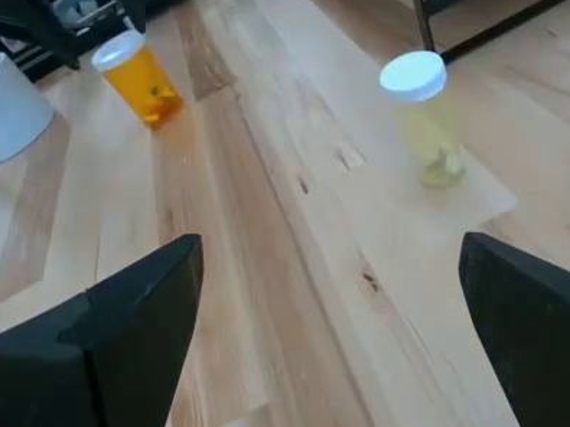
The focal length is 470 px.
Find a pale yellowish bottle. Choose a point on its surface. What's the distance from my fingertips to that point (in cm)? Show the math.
Where the fingertips would meet: pixel (331, 251), depth ≈ 10.9 cm
Pale yellowish bottle: pixel (414, 75), depth ≈ 19.0 cm
Ahead = object depth − fingertip depth = 19.0 − 10.9 = 8.1 cm
Right of the fingertips ≈ 4.2 cm
Down from the fingertips ≈ -5.7 cm
Straight-line distance = √(ahead² + right² + down²) = √(8.1² + 4.2² + (-5.7)²) = 10.8 cm
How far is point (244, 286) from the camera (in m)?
0.233
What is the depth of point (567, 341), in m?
0.070
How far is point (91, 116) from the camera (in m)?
0.465
